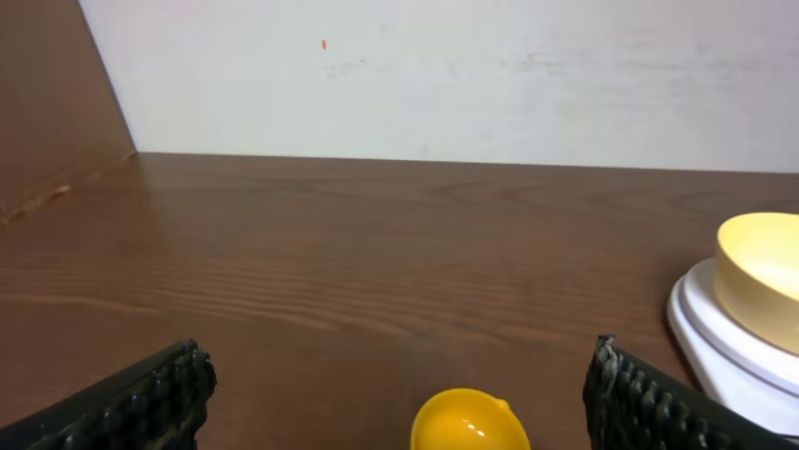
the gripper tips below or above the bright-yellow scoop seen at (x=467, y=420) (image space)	above
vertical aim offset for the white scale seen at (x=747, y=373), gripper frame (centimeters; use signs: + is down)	12.5
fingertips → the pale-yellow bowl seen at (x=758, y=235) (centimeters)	34.0
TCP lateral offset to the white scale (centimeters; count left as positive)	-21.9
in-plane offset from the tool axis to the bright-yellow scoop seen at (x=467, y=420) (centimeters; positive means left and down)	[-3.9, 13.9]
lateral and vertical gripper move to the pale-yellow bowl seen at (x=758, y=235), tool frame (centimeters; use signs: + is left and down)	[-26.8, 6.8]
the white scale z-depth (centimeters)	25.5
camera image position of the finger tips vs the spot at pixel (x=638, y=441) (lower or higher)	higher
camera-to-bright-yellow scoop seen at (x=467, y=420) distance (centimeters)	24.2
